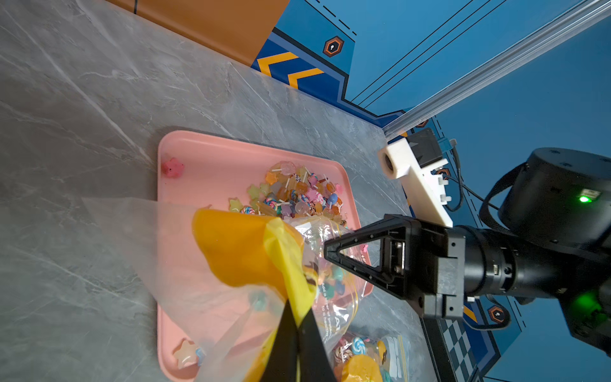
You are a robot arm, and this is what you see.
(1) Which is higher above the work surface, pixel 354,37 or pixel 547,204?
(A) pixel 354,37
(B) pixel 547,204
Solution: B
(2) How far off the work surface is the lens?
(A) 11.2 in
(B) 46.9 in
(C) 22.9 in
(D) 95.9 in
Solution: A
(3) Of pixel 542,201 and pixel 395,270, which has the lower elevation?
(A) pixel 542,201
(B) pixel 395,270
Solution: B
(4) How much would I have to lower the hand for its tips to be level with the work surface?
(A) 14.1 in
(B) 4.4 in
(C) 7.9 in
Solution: C
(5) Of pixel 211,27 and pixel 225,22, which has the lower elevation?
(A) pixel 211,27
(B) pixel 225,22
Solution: A
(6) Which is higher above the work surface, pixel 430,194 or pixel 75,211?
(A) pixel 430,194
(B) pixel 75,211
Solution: A
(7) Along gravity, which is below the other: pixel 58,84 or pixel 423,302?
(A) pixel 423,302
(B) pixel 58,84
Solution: B
